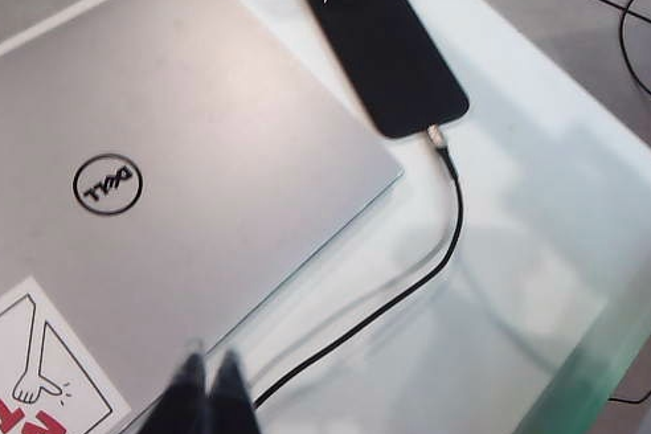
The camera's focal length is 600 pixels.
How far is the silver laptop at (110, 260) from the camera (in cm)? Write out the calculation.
True span ≈ 22.2 cm
Endpoints: (6, 54), (168, 373)
Span in the image = sqrt((168 - 6)^2 + (373 - 54)^2) = 358 px
Depth = focal length * true span / span in the image = 600 * 22.2 / 358 = 37.2 cm
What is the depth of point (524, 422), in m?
0.367
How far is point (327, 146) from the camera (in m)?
0.407
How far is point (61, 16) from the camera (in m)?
0.421
